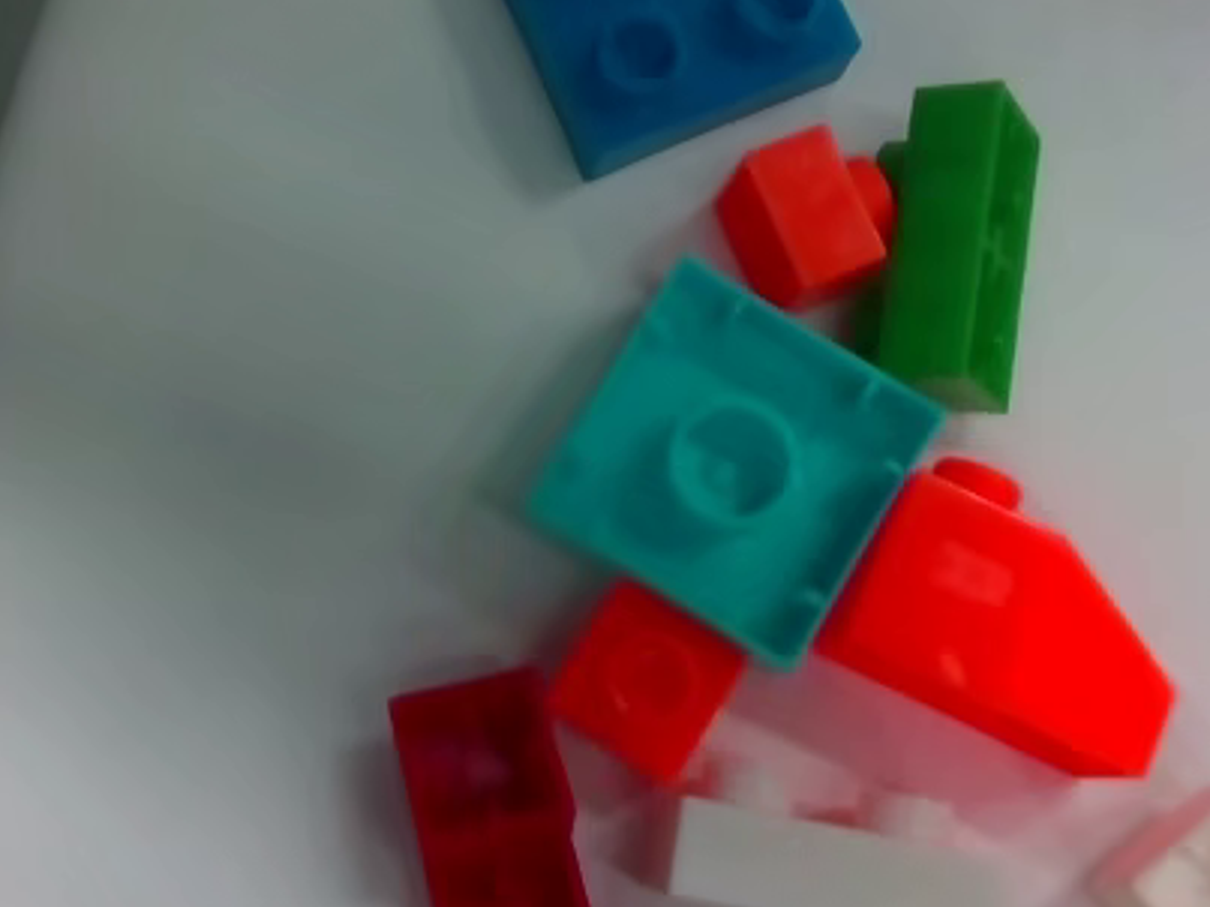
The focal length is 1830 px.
The true length of the green block seen at column 962, row 187, not its pixel size, is 3 centimeters.
